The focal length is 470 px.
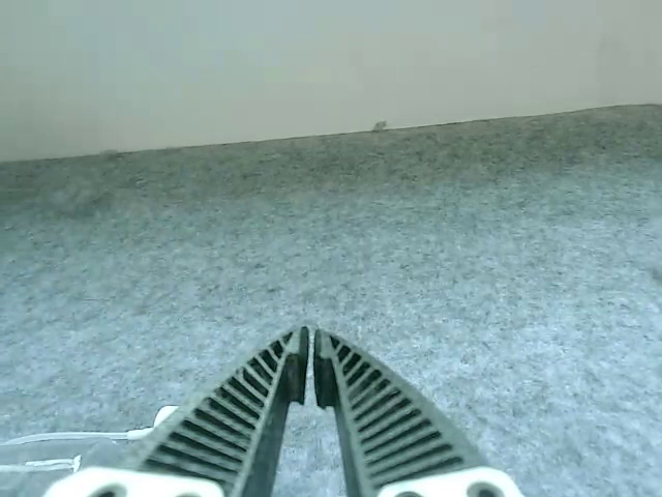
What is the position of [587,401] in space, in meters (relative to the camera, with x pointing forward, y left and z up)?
(0.213, -0.112, -0.069)

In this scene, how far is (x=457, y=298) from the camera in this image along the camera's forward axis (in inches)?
10.62

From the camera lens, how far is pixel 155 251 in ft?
1.105

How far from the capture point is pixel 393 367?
23.8cm

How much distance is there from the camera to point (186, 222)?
361mm

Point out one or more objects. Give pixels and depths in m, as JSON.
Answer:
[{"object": "pale wall", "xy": [311, 72], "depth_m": 0.414}]

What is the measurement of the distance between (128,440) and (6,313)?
14.9cm

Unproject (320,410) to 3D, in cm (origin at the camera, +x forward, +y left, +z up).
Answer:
(22.4, 1.1, -7.7)

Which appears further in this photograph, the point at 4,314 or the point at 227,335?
the point at 4,314

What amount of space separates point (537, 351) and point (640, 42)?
31.1 centimetres

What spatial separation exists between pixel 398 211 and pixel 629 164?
181 millimetres

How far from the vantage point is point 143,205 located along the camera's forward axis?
38.6 cm

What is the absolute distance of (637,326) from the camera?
0.794 feet

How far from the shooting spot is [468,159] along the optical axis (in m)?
0.384

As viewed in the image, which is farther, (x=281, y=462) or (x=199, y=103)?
(x=199, y=103)

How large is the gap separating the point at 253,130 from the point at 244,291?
0.691ft

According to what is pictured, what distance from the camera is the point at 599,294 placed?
26.1cm

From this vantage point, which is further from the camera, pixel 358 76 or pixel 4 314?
pixel 358 76
